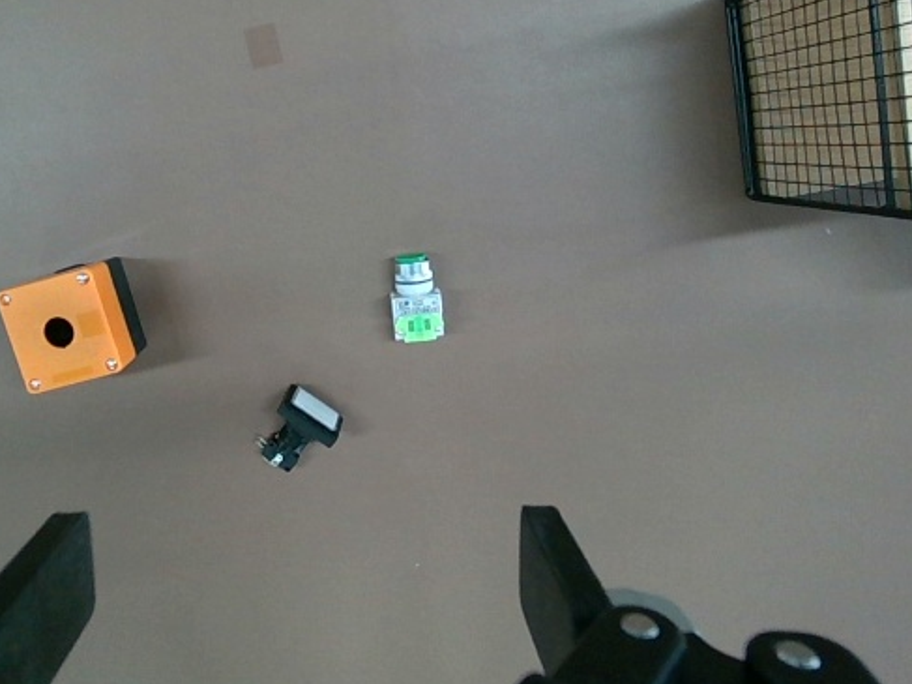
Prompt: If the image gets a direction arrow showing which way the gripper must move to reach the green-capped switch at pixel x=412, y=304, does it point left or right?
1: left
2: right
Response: 2

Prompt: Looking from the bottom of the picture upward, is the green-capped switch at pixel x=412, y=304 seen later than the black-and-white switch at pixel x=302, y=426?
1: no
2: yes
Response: 2

